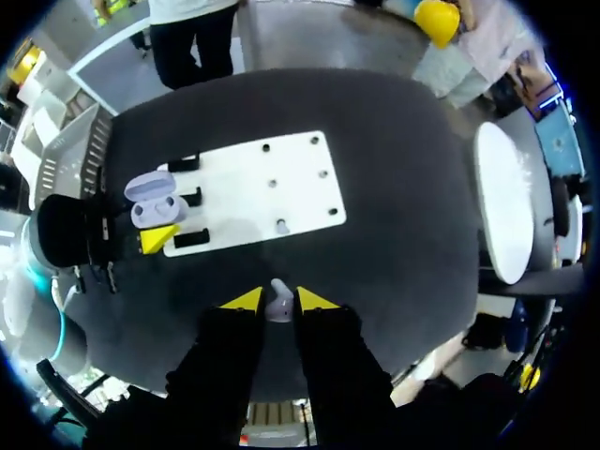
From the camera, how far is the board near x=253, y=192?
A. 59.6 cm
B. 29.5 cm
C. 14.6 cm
B. 29.5 cm
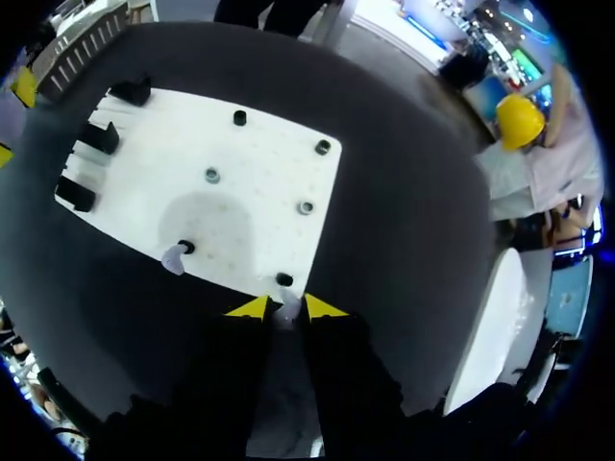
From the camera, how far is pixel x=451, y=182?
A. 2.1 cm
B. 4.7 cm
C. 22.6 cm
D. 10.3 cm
C. 22.6 cm
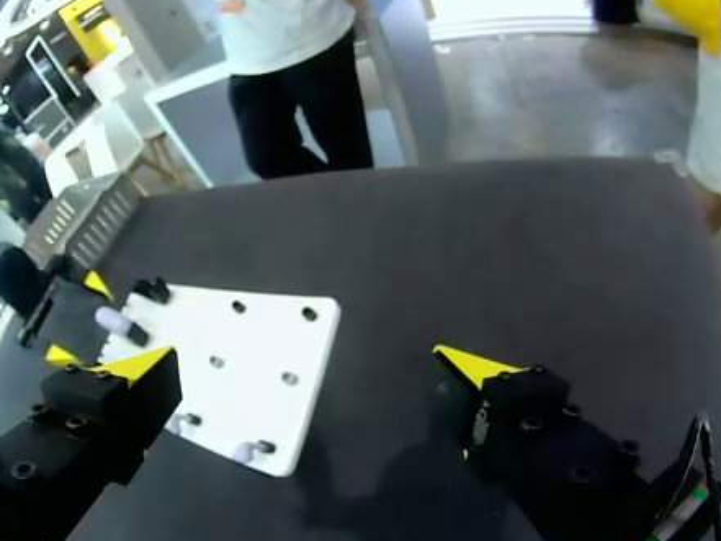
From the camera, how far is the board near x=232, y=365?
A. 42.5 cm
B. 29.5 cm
B. 29.5 cm
